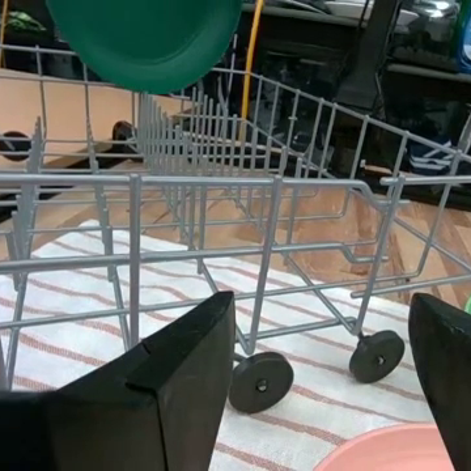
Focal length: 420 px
Operator: Report fingertip-to-peach-pink plate at (403, 446) range. Roughly is fine.
Robot: 6 inches
